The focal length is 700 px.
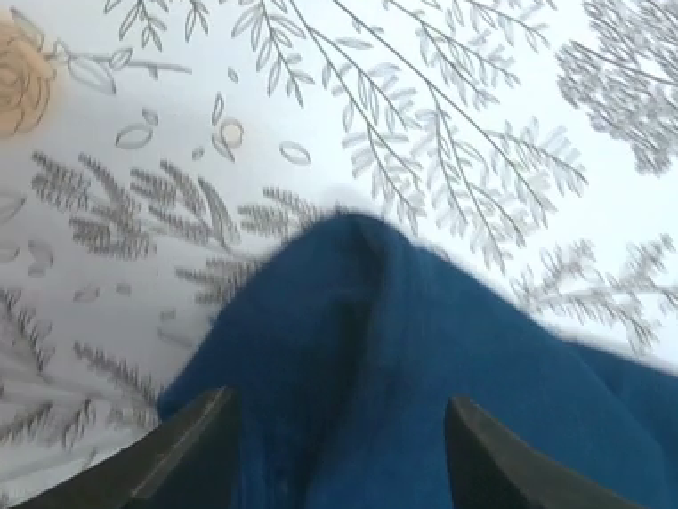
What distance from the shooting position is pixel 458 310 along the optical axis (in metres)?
0.18

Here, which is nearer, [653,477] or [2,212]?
[2,212]

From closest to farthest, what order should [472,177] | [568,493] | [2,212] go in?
[568,493] < [2,212] < [472,177]

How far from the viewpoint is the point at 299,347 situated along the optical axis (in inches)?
6.67

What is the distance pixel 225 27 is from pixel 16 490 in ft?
0.42

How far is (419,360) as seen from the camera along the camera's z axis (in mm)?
172

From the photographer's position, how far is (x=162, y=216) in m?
0.18

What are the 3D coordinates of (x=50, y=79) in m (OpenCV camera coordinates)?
(-0.068, -0.041, 0.169)

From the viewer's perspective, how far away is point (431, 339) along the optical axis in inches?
6.83

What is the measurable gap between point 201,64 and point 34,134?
43 millimetres

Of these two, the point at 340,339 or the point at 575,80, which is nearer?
the point at 340,339

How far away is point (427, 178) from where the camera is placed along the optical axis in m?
0.19

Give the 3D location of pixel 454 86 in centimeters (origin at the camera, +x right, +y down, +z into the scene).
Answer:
(3.1, -4.4, 18.9)

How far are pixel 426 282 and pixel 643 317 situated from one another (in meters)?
0.07

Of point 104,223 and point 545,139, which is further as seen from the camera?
point 545,139

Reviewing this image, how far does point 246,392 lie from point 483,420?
68mm

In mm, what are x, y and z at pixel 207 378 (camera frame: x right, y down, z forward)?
(-33, 31, 172)

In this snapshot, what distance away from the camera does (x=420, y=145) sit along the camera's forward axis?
18.8 cm

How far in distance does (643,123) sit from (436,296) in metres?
0.08

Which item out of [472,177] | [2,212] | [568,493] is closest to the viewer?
[568,493]

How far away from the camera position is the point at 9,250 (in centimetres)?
16.9

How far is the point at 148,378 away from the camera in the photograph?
0.18 m
